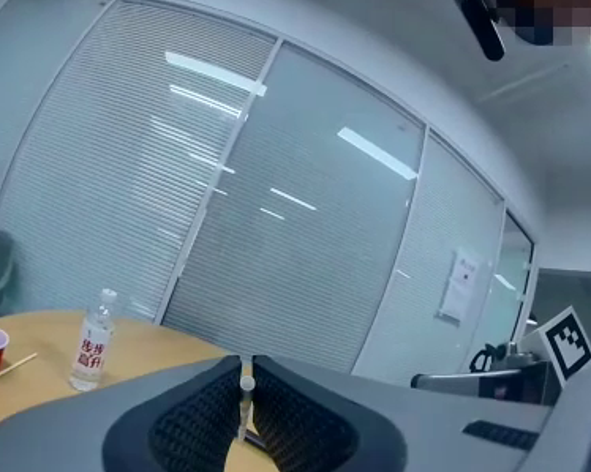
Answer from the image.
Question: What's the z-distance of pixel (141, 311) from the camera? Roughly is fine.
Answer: 93 cm

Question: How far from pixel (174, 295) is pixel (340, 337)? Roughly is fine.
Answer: 90 cm

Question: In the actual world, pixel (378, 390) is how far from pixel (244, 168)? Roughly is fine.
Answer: 112 cm

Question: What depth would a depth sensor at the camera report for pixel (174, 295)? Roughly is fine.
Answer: 98 cm

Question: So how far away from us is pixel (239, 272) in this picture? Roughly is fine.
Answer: 108 cm

